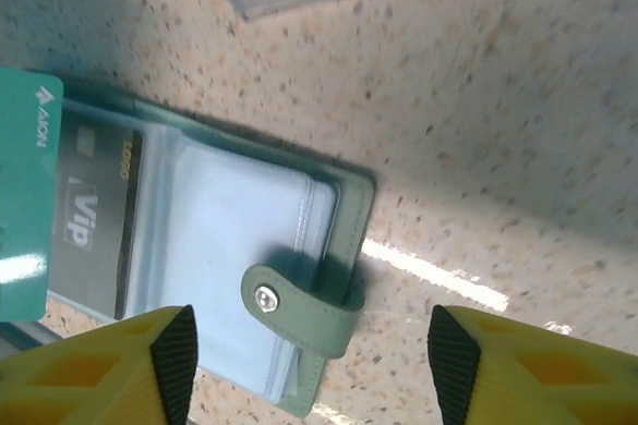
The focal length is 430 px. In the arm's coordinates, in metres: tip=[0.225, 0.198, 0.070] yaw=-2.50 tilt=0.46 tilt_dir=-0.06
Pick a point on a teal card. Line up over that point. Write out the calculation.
Teal card: pixel (8, 109)
Spot straight below the gripper: (372, 241)
Error right in the image ≈ -0.100 m
Error up in the image ≈ 0.048 m
Image right, in the arm's axes = (cos(yaw), sin(yaw)) = (cos(-2.50), sin(-2.50)) = (-0.801, -0.598)
Image up, in the arm's axes = (-sin(yaw), cos(yaw)) = (0.598, -0.801)
Move = error right × image right + error up × image up = -0.100 × (-0.801, -0.598) + 0.048 × (0.598, -0.801) = (0.109, 0.021) m
Target = tip + move = (0.225, 0.198) + (0.109, 0.021) = (0.334, 0.219) m
Distance to move = √(0.109² + 0.021²) = 0.111 m
Lined up already (within 0.02 m)? 0.111 ≥ 0.02, so no
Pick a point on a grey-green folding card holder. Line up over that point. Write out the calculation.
Grey-green folding card holder: pixel (313, 316)
Spot straight below the gripper: (372, 241)
Error right in the image ≈ -0.015 m
Error up in the image ≈ -0.022 m
Image right, in the arm's axes = (cos(yaw), sin(yaw)) = (cos(-2.50), sin(-2.50)) = (-0.801, -0.598)
Image up, in the arm's axes = (-sin(yaw), cos(yaw)) = (0.598, -0.801)
Move = error right × image right + error up × image up = -0.015 × (-0.801, -0.598) + (-0.022) × (0.598, -0.801) = (-0.001, 0.027) m
Target = tip + move = (0.225, 0.198) + (-0.001, 0.027) = (0.224, 0.225) m
Distance to move = √((-0.001)² + 0.027²) = 0.027 m
Lined up already (within 0.02 m)? 0.027 ≥ 0.02, so no
